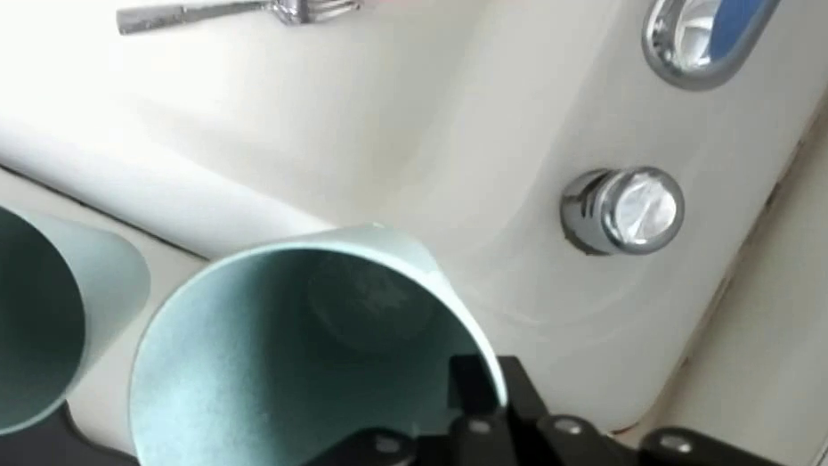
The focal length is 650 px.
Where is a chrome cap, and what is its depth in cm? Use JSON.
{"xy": [631, 209], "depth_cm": 29.8}
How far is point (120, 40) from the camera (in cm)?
50.5
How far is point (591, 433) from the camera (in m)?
0.126
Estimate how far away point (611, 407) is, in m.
0.366
